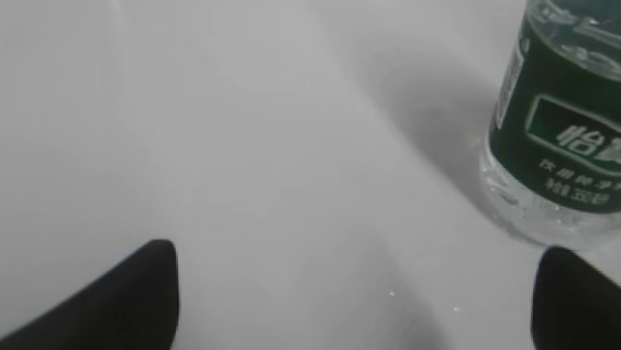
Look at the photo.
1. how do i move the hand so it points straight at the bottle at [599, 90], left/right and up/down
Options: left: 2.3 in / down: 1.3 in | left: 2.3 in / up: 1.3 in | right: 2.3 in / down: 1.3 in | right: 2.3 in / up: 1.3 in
right: 2.3 in / up: 1.3 in
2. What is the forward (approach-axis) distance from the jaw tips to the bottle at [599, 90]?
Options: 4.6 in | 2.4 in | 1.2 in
1.2 in
